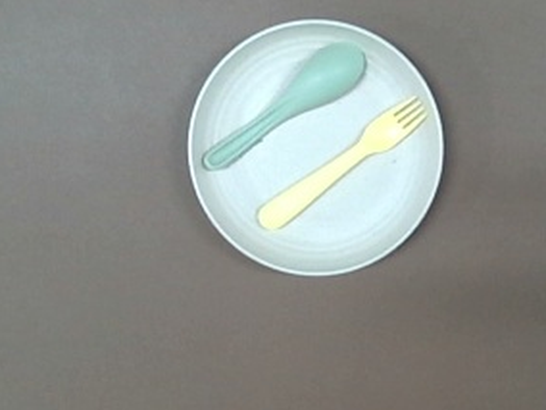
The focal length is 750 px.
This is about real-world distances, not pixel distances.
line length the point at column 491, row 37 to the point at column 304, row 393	0.330 m.
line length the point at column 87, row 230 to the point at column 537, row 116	0.377 m.
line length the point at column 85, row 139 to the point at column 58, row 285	0.124 m.
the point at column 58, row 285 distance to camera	0.636 m.
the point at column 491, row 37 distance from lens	0.580 m.
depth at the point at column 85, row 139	0.619 m.
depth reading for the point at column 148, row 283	0.629 m.
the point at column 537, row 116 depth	0.584 m.
